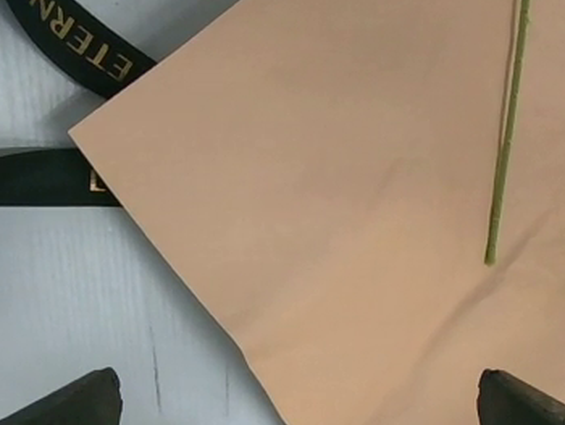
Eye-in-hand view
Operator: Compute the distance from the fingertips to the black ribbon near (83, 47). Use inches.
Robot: 6.6 inches.
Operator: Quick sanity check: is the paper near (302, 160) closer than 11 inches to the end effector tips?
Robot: Yes.
